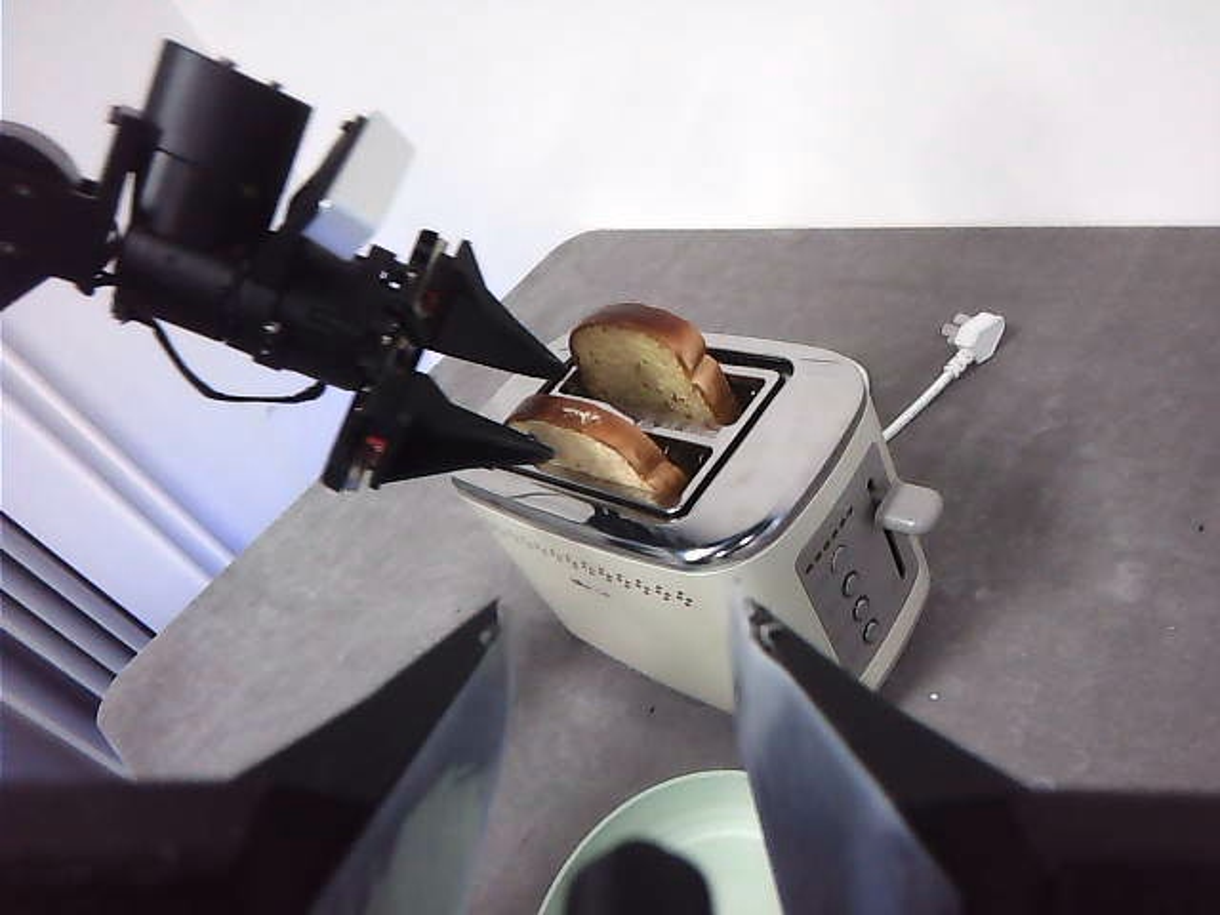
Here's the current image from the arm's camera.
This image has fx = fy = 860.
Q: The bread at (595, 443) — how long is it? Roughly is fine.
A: 99 mm
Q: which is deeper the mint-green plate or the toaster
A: the mint-green plate
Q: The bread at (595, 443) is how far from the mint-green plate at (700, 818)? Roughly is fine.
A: 217 mm
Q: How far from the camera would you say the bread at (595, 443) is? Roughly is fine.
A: 430 mm
